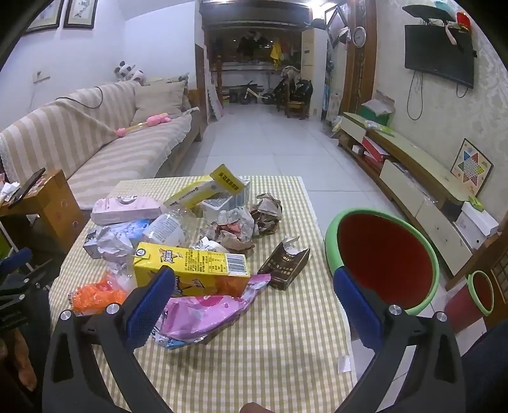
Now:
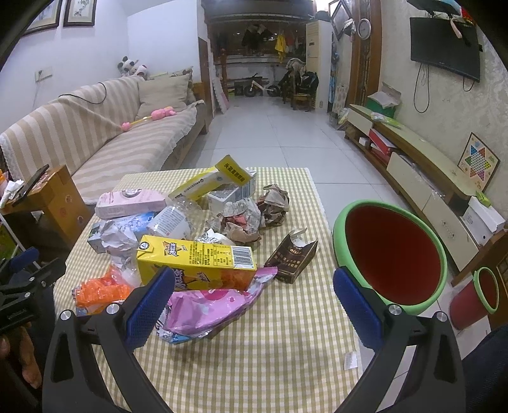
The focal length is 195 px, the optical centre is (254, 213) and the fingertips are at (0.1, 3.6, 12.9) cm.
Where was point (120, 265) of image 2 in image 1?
[116, 271]
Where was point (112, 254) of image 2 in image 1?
[107, 260]
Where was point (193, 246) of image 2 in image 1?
[189, 253]
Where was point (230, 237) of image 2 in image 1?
[224, 245]
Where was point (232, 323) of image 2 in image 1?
[227, 329]
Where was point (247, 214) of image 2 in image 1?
[241, 223]
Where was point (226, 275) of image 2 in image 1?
[220, 282]
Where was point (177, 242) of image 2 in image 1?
[173, 249]
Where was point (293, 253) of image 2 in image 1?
[286, 260]
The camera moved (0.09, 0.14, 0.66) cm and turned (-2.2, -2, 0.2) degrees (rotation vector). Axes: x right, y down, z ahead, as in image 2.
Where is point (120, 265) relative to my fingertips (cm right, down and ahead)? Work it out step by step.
Same point in image 1: (116, 271)
Lens distortion: too large to triangulate
Estimated depth ≈ 24.2 cm
Right of the camera ≈ -20.8 cm
Down from the camera ≈ 7.9 cm
From the fingertips = (right, down, depth) − fingertips = (-20.8, 7.9, 24.2) − (0.1, 3.6, 12.9) = (-20.9, 4.3, 11.3) cm
If I closed now, would that point be between the fingertips? no
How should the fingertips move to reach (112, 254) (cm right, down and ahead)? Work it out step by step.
Same point in image 1: (107, 260)
Lens distortion: too large to triangulate
Estimated depth ≈ 23.8 cm
Right of the camera ≈ -22.1 cm
Down from the camera ≈ 6.4 cm
From the fingertips = (right, down, depth) − fingertips = (-22.1, 6.4, 23.8) − (0.1, 3.6, 12.9) = (-22.2, 2.8, 10.9) cm
If I closed now, would that point be between the fingertips? no
